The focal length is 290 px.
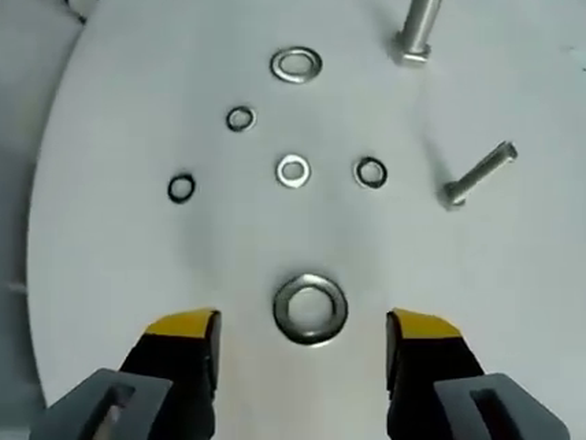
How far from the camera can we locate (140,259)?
146 millimetres

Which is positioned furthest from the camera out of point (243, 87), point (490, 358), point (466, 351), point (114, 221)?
point (243, 87)

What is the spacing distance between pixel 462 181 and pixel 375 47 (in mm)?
120

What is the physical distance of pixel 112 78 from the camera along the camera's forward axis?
0.185 meters

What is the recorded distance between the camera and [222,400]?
0.126m

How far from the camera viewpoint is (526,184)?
148 millimetres

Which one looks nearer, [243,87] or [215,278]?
[215,278]

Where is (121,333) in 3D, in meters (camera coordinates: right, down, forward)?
(-0.096, 0.067, 0.135)

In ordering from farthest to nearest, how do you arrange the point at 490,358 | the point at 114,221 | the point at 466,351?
the point at 114,221, the point at 490,358, the point at 466,351

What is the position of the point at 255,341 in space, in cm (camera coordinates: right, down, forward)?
(-1.8, 6.0, 13.4)

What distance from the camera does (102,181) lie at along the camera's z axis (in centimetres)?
16.0

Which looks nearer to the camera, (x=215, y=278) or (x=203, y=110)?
(x=215, y=278)

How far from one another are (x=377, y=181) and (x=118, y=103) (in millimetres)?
190

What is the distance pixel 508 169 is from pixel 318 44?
0.159 meters

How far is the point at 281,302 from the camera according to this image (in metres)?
0.138

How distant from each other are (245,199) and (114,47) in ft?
0.684

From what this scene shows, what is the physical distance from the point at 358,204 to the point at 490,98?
0.139 meters

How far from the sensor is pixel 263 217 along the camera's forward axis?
0.150m

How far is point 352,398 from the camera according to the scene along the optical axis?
4.91 inches

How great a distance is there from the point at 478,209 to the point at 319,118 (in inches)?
4.31

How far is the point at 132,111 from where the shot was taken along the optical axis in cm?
17.4

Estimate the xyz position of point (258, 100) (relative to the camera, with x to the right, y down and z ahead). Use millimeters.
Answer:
(-22, -74, 170)
